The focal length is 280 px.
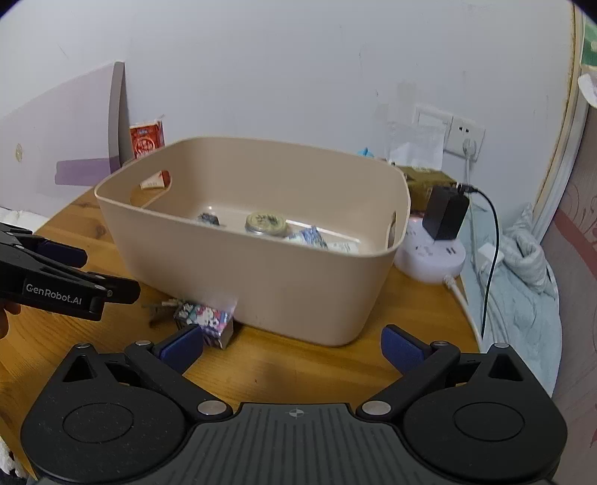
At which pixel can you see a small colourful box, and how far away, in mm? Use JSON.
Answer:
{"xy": [209, 321], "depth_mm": 235}

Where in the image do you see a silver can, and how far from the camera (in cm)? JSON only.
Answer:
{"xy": [266, 225], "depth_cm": 35.1}

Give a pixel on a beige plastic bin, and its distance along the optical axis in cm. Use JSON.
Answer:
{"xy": [306, 284], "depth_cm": 18.6}

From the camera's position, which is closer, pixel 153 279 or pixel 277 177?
pixel 153 279

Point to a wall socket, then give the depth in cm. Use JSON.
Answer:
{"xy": [462, 135], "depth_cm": 50.2}

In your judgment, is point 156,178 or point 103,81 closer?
point 156,178

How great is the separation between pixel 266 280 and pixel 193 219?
0.255m

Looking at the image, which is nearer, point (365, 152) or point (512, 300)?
point (512, 300)

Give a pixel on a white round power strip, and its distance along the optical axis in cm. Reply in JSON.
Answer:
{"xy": [433, 257], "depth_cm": 31.6}

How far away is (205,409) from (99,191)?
10.54 inches

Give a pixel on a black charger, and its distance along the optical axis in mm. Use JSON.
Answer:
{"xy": [446, 213], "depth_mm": 316}

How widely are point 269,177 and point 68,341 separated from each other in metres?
0.327

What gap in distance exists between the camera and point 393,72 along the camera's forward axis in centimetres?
46.6

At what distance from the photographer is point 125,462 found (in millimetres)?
34

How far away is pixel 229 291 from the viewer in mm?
219

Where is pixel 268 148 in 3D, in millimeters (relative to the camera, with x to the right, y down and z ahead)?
(-38, -149, 344)

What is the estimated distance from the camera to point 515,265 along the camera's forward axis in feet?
1.412

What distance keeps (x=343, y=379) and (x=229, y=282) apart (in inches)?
4.99

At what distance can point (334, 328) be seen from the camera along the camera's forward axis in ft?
0.712

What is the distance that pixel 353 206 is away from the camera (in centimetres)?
34.9

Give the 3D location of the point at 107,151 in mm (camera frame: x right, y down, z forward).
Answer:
(-552, -322, 624)

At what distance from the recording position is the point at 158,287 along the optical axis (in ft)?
0.878

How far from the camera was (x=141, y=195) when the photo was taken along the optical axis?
0.465 meters
